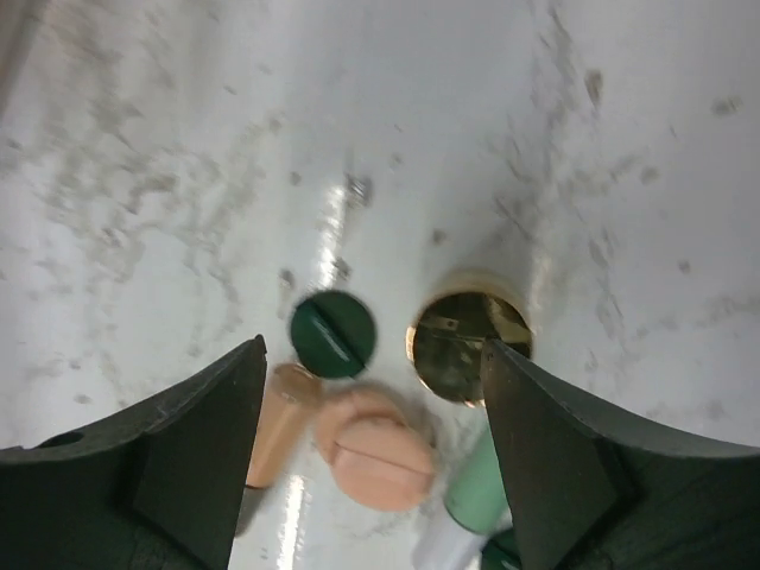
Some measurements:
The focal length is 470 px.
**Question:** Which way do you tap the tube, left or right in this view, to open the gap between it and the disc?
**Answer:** right

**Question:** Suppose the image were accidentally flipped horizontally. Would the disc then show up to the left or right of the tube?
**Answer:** right

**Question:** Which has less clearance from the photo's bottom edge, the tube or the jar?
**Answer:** the tube

